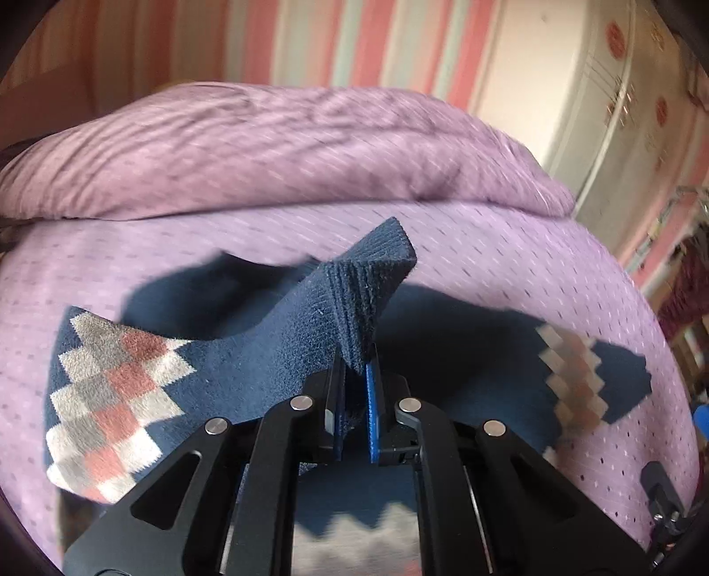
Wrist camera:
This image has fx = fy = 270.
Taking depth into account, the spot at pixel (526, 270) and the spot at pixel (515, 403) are 285mm apart.
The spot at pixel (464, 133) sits 635mm from the camera.
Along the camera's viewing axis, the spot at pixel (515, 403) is 232mm out.
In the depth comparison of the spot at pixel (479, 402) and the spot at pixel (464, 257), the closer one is the spot at pixel (479, 402).
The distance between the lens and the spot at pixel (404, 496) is 175mm.
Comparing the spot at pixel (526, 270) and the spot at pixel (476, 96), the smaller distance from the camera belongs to the spot at pixel (526, 270).
